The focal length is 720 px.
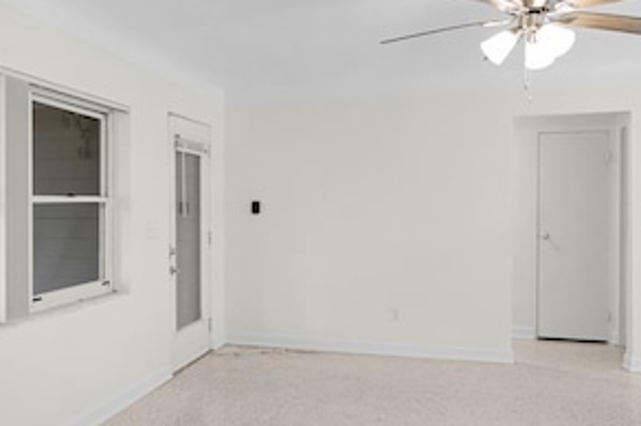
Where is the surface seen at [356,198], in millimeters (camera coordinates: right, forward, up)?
(294, 6366, 133)

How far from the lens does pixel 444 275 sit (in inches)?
247

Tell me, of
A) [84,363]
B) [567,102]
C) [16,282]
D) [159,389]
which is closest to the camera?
[16,282]

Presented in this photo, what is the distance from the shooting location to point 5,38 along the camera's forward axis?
3153mm

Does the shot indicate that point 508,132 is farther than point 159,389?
Yes

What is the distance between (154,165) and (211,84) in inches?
49.4

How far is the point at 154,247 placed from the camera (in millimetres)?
4939

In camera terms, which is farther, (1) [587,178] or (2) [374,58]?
(1) [587,178]

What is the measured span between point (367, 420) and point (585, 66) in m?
3.05

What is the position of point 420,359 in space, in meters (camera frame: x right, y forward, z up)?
(0.81, 6.26, -1.22)

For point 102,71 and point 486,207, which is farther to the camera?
point 486,207

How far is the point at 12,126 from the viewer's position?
10.7 feet

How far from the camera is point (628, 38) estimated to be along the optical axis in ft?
15.4

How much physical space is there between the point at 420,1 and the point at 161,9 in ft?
4.32

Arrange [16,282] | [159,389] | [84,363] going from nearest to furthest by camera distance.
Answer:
1. [16,282]
2. [84,363]
3. [159,389]

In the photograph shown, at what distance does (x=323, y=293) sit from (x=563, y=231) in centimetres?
236

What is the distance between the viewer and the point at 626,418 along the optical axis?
4.76 meters

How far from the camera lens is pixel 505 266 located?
6.17 meters

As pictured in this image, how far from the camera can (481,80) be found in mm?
5892

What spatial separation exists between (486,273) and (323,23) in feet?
9.92

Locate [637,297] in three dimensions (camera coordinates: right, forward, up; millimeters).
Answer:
(2440, 6065, -646)

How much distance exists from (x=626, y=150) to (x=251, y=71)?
3.16 meters

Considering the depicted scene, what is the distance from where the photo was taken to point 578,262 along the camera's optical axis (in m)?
7.06
